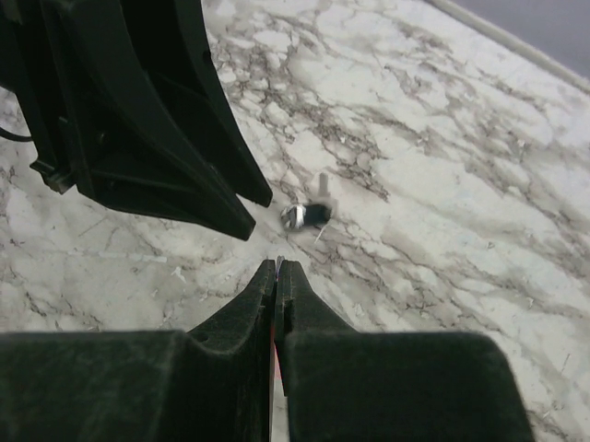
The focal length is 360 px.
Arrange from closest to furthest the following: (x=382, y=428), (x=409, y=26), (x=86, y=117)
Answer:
(x=382, y=428), (x=86, y=117), (x=409, y=26)

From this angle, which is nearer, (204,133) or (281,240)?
(204,133)

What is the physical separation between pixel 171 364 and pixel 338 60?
1.648 feet

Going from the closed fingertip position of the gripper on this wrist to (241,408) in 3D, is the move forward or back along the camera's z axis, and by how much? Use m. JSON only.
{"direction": "back", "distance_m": 0.092}

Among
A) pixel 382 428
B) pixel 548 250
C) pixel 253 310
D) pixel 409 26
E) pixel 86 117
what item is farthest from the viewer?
pixel 409 26

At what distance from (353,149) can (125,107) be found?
294 millimetres

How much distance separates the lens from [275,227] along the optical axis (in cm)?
34.3

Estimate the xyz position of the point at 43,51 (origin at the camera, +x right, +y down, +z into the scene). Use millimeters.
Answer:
(-93, -63, 132)

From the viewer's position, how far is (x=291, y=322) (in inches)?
3.32

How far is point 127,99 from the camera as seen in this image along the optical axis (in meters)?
0.132

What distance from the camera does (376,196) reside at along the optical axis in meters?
0.365

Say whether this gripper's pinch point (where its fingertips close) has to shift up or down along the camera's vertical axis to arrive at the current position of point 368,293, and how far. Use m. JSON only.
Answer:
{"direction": "down", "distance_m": 0.043}

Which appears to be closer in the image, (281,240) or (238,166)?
(238,166)

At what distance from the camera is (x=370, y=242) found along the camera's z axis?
0.338 meters

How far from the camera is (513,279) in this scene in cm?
32.3

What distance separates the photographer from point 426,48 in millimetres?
497

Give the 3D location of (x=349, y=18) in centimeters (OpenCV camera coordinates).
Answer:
(7.8, -29.8, 52.7)

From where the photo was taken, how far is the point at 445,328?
0.979 feet

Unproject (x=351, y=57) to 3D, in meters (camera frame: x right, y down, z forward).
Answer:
(0.073, -0.220, 0.480)

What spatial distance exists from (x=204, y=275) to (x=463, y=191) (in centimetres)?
26.9

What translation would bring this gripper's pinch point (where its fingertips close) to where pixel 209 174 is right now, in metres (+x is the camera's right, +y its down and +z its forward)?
(-0.033, -0.040, 0.017)

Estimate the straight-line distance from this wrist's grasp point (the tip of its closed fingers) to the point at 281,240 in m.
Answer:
0.187

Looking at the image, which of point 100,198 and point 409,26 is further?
point 409,26

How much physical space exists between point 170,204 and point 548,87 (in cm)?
50.7

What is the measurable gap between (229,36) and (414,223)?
0.361m

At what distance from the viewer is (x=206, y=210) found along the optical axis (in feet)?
0.598
